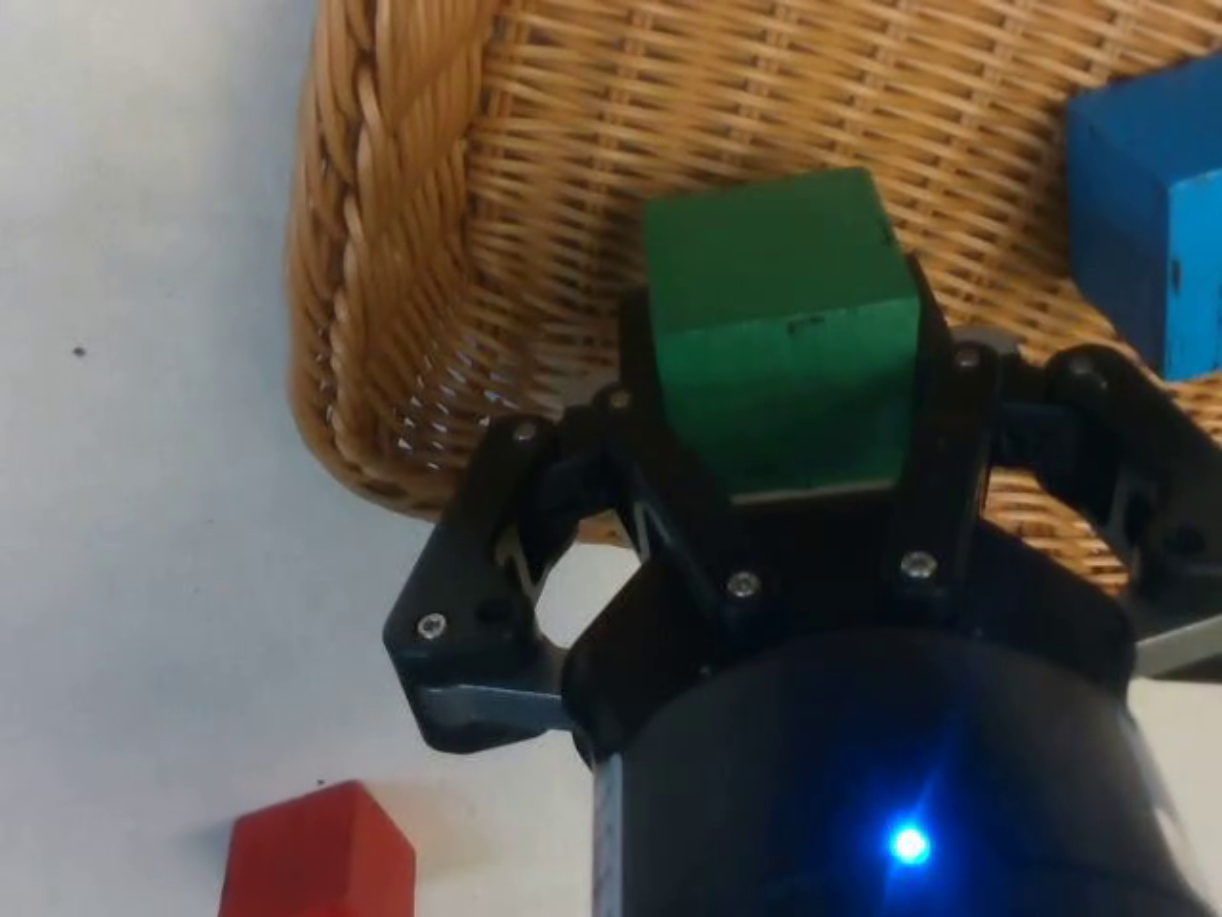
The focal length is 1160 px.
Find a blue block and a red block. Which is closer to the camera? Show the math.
Blue block: at (1156, 191), depth ≈ 23.6 cm
Red block: at (321, 860), depth ≈ 39.4 cm
Compare the depths: 23.6 < 39.4
Closer to the camera: blue block
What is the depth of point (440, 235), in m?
0.267
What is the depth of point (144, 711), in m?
0.387
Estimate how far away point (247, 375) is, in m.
0.311
